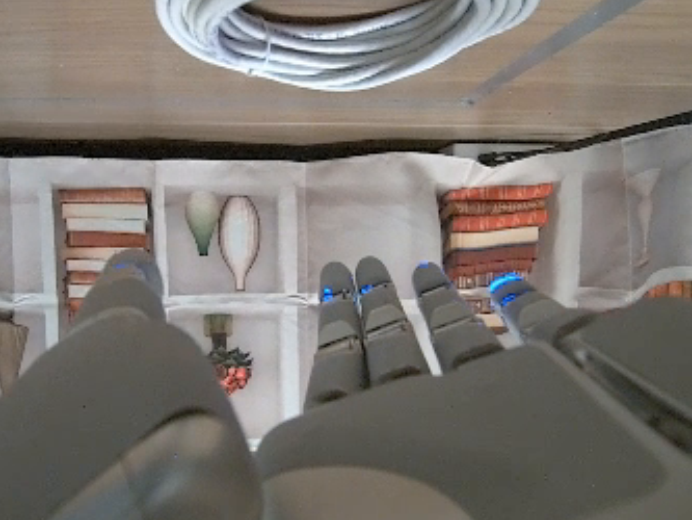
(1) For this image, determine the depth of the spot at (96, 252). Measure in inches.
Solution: 24.0
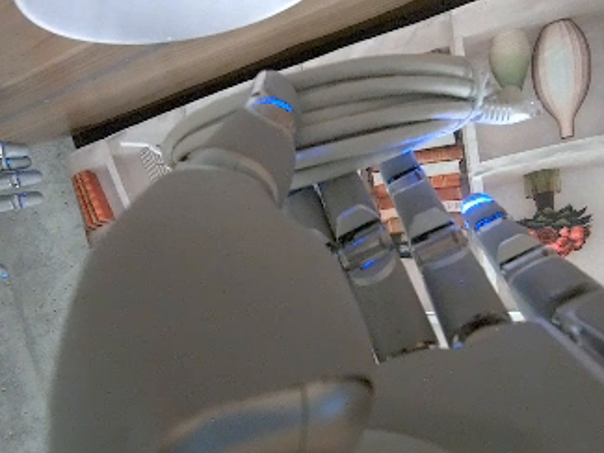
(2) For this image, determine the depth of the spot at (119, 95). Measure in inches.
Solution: 26.3
